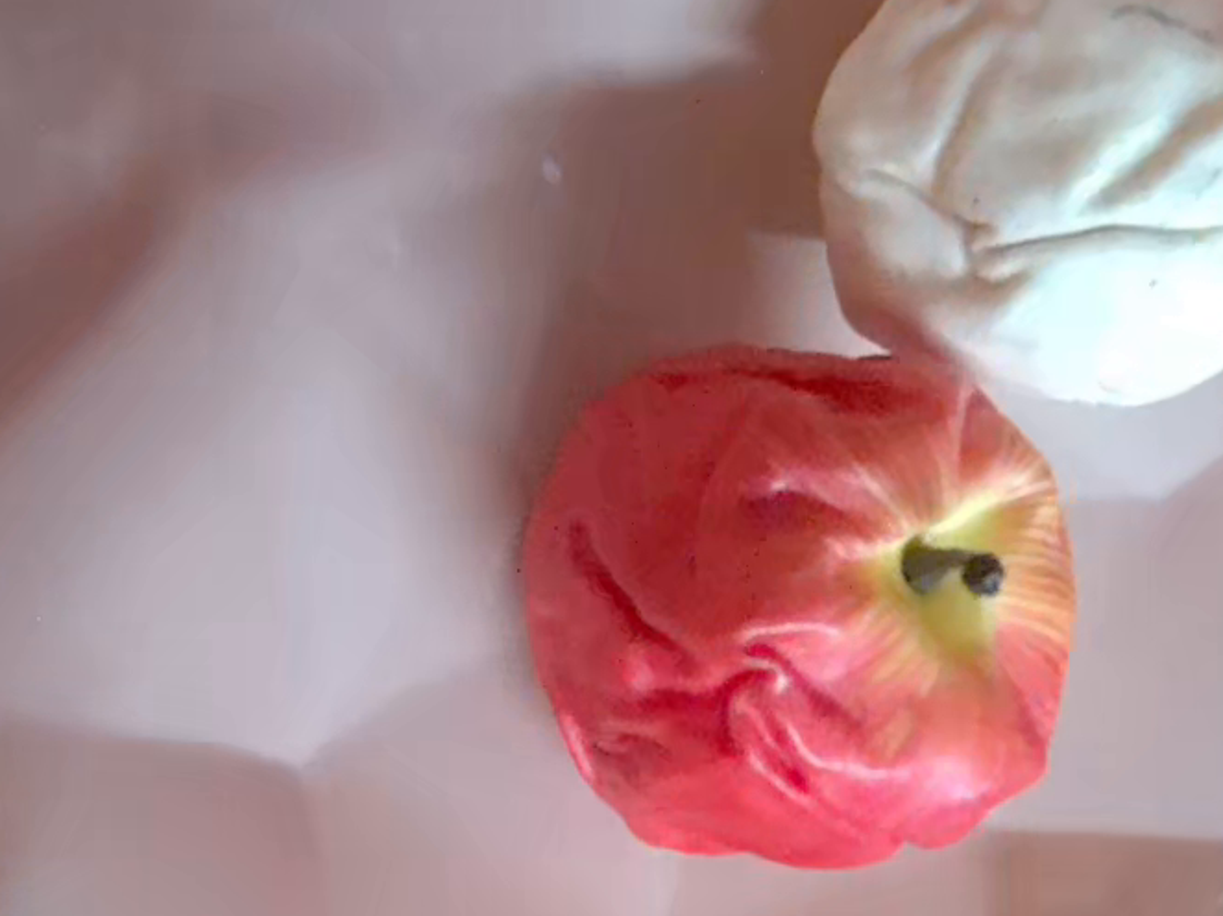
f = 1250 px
Question: At what distance from the camera does the pale fruit at column 1138, row 152 appear, in m? Digits only.
Answer: 0.156

Question: what depth is the red apple at column 787, row 614 at
[m] Digits only.
Answer: 0.141

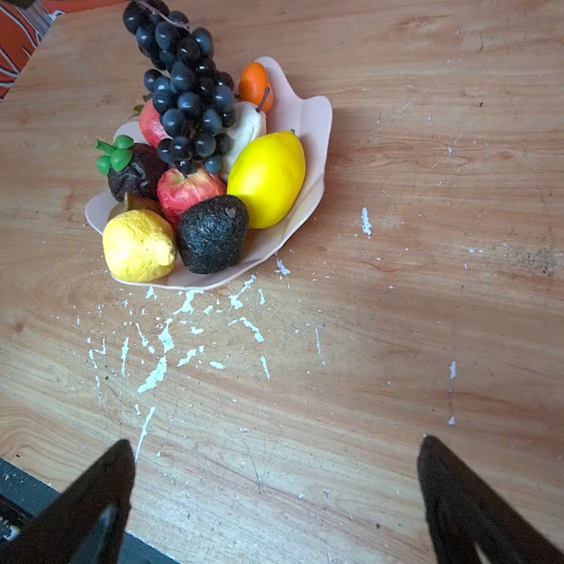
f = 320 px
Question: At what distance from the camera does the avocado at column 213, row 234 appear, in m? Digits only.
Answer: 0.244

Question: what depth is the red apple at column 188, row 190 at
[m] Digits only.
Answer: 0.284

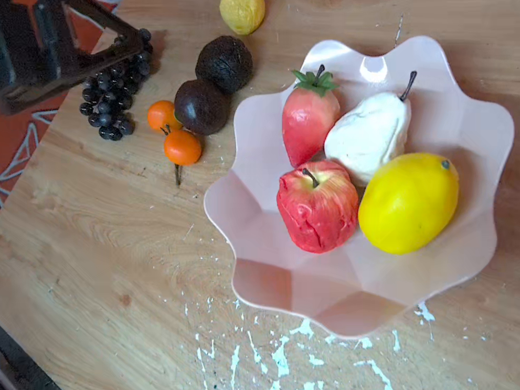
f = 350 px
Question: At what distance from the camera does the pale pear at column 368, row 132 appear, in m? Digits only.
Answer: 0.282

Question: what depth is the fruit bowl at column 353, row 287 at
[m] Digits only.
Answer: 0.295

